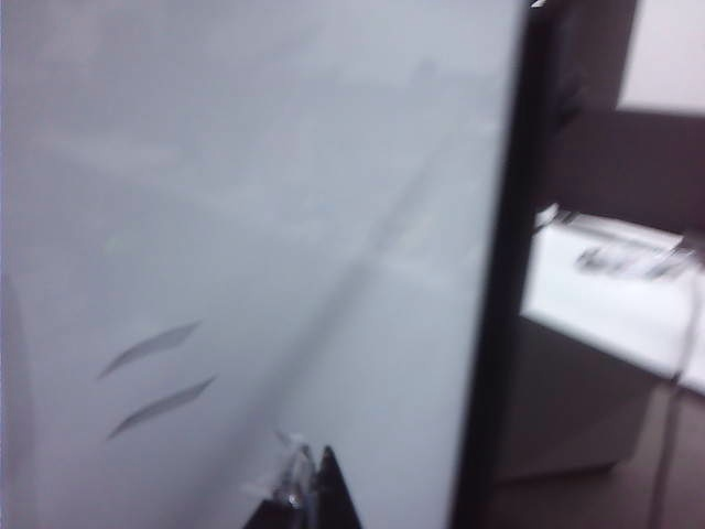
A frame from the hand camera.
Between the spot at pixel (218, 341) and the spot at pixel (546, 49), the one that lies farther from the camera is the spot at pixel (546, 49).
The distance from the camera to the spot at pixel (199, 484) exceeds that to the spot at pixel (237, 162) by 1.2 inches.
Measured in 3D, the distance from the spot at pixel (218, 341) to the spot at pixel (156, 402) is 1.3 inches.
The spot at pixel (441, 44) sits 9.9 inches from the camera.
